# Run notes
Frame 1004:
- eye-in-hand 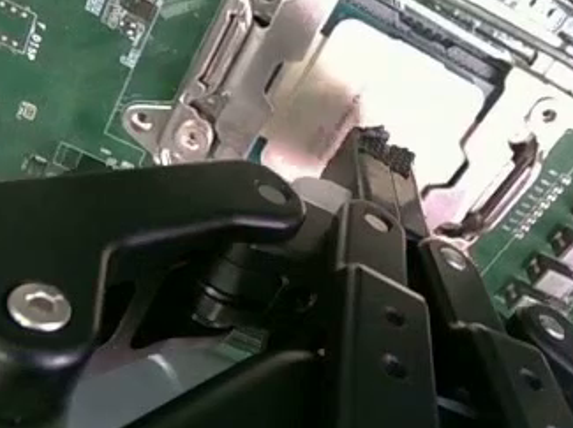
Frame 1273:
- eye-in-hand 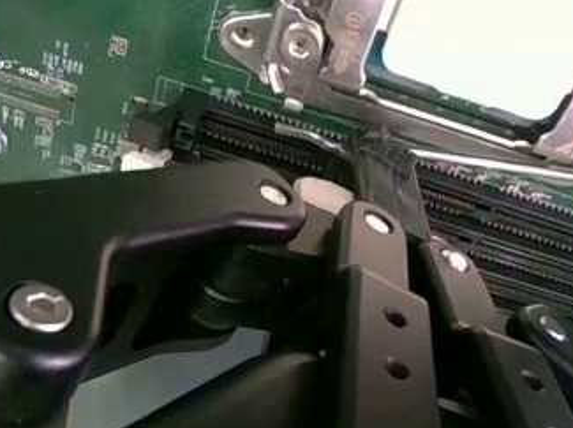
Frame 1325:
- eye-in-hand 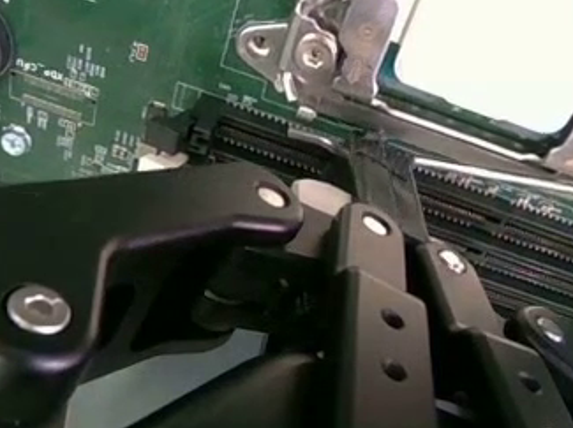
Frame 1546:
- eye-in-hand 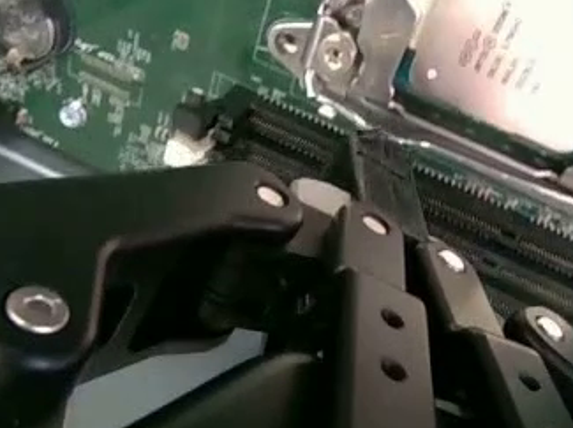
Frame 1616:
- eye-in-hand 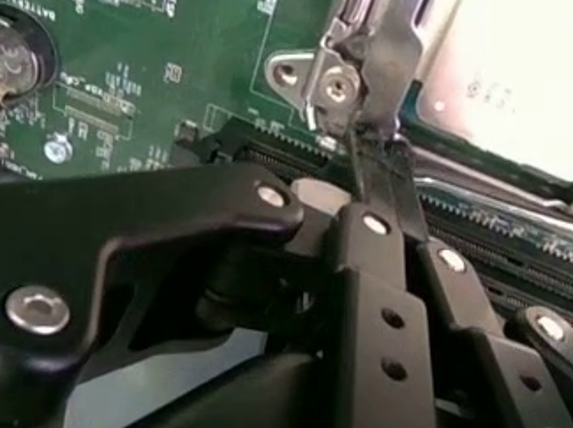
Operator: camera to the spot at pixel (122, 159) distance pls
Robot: Roughly 183 millimeters
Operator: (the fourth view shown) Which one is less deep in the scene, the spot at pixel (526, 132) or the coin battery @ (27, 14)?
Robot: The spot at pixel (526, 132)
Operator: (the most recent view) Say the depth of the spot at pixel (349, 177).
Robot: Roughly 155 millimeters
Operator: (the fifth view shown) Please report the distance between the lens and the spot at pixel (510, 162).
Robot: Roughly 143 millimeters
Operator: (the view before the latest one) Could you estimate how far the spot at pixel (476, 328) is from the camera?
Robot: Roughly 110 millimeters
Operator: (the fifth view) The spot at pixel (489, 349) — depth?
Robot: Roughly 100 millimeters
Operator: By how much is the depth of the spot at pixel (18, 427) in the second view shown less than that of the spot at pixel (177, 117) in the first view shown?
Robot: 92 millimeters
